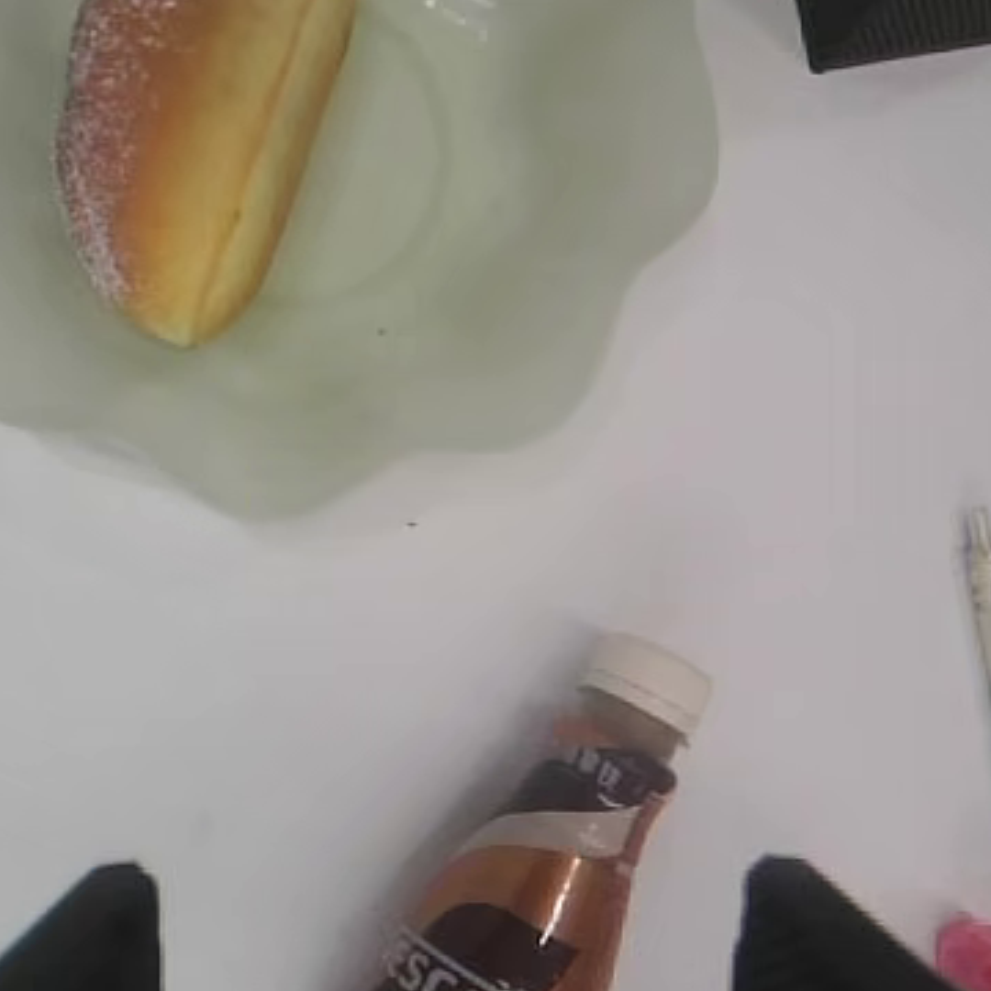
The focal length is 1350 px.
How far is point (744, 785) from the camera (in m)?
0.39
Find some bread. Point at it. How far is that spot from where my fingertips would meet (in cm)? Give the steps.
Where the fingertips would meet: pixel (450, 958), depth: about 12.0 cm
Bread: pixel (196, 83), depth: about 32.3 cm
Forward = object depth - fingertip depth = 32.3 - 12.0 = 20.3 cm
Right of the fingertips: about -5.6 cm
Down from the fingertips: about -15.5 cm
Total distance = sqrt(forward^2 + right^2 + down^2) = sqrt(20.3^2 + (-5.6)^2 + (-15.5)^2) = 26.1 cm
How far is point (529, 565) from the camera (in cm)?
38.8
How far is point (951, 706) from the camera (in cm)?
40.0
